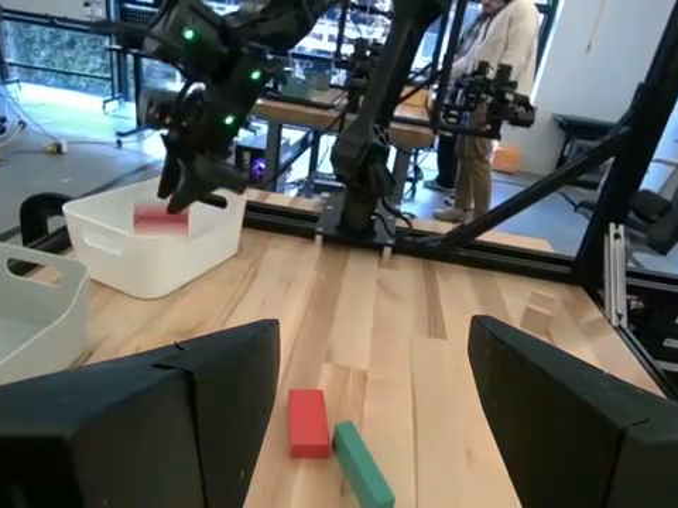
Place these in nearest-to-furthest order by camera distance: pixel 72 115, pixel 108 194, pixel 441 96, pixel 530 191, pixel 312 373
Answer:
pixel 312 373
pixel 108 194
pixel 530 191
pixel 441 96
pixel 72 115

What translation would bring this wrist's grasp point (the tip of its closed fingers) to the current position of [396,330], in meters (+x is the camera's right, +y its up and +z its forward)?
(0.057, -0.068, 0.418)

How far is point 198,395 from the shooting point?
0.065m

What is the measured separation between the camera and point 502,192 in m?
3.847

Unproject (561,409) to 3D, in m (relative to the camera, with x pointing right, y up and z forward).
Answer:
(0.034, -0.024, 0.071)

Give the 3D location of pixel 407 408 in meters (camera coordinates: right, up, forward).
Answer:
(0.062, -0.141, 0.416)

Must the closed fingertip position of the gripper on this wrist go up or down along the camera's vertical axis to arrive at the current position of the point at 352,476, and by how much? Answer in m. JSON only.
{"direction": "down", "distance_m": 0.141}

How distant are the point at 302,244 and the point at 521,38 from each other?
1922mm

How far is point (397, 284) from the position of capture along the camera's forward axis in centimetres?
63.5

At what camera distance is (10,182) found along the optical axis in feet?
8.987

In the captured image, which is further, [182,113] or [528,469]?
[182,113]

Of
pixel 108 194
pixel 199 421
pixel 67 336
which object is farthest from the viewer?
pixel 108 194

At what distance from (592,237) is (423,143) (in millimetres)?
1333

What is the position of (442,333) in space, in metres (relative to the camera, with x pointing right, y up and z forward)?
(0.122, -0.094, 0.540)

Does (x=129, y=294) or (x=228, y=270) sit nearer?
(x=129, y=294)

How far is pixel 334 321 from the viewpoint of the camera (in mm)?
527

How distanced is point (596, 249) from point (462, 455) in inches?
17.94

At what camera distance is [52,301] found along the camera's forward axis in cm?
41.7

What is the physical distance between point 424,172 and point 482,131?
1701 mm

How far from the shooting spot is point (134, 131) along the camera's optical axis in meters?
3.950

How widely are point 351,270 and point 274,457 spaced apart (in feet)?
1.106

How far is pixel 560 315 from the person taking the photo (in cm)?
62.5

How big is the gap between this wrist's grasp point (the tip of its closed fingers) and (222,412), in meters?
0.048

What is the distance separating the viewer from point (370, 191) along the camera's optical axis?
698 mm

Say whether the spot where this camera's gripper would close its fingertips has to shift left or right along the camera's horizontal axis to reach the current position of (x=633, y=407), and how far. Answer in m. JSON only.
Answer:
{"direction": "right", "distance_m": 0.032}

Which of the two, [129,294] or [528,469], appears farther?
[129,294]

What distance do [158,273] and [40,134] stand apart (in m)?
3.804
